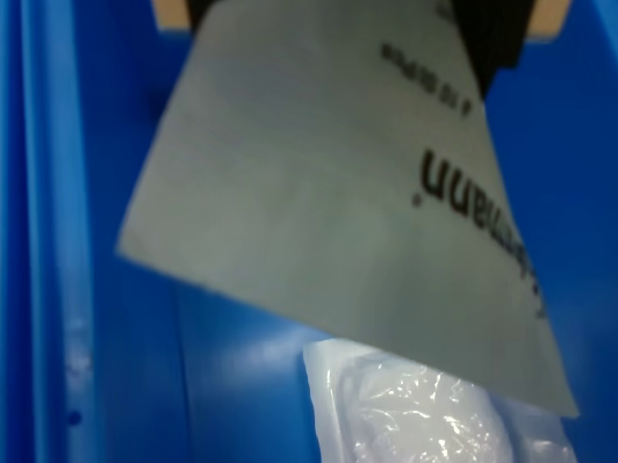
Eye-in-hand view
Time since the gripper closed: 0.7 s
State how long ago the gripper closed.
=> 0.7 s
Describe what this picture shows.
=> A gripper holds a pale packet with dark, upside-down printing above a blue bin, where a shiny clear plastic package with white contents lies.
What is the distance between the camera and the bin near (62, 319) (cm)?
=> Estimated at 15.0 cm.
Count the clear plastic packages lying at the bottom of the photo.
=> One package
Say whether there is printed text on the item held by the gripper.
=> Yes, there is dark printed text on it.
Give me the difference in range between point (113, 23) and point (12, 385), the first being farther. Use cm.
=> Point (113, 23) is farther by 9.7 cm.
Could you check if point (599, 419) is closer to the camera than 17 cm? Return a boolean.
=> False
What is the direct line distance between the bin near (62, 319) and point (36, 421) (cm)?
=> About 2.1 cm.
